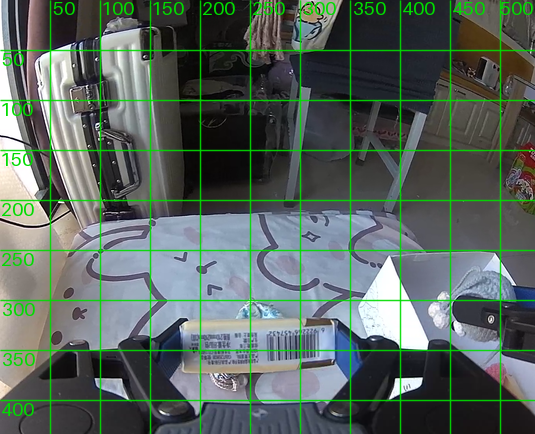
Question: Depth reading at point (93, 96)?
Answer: 39.1 cm

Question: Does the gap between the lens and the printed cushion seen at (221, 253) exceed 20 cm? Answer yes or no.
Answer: Yes

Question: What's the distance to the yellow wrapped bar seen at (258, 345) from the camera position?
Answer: 11.8 cm

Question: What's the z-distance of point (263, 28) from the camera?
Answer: 43.2 cm

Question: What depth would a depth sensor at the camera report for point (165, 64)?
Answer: 48.9 cm

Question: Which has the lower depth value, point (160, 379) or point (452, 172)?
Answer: Point (160, 379)

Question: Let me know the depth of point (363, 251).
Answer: 53.2 cm

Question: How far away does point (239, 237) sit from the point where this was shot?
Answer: 52.1 cm

